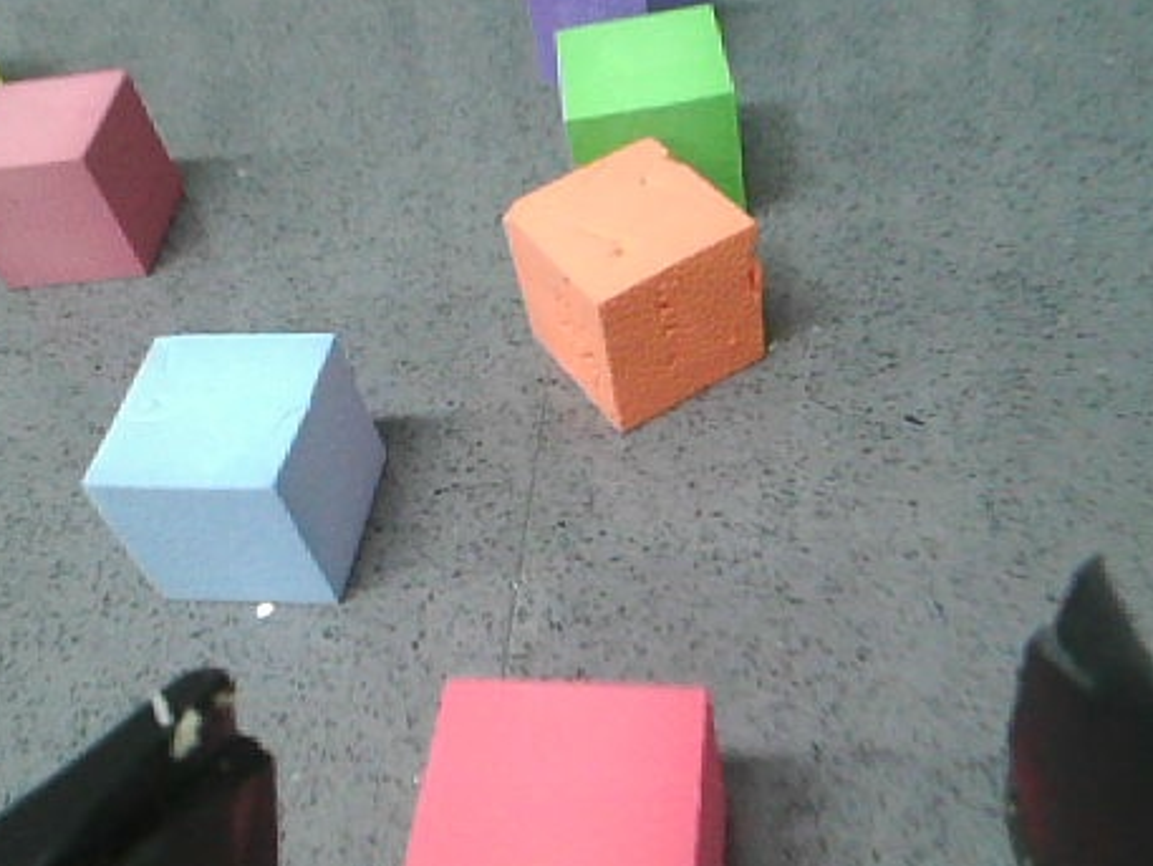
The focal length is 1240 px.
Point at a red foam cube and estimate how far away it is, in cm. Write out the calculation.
Position in the image: (61, 175)
Edge pixels: (48, 80), (71, 280)
Span in the image = sqrt((71 - 48)^2 + (280 - 80)^2) = 201 px
True span: about 8.0 cm
Depth = focal length * true span / span in the image = 1240 * 8.0 / 201 = 49.4 cm
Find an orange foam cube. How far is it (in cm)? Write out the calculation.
Position in the image: (632, 251)
Edge pixels: (588, 164), (700, 390)
Span in the image = sqrt((700 - 588)^2 + (390 - 164)^2) = 252 px
True span: about 8.4 cm
Depth = focal length * true span / span in the image = 1240 * 8.4 / 252 = 41.3 cm
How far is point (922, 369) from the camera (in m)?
0.41
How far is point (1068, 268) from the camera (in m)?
0.44
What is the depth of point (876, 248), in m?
0.46
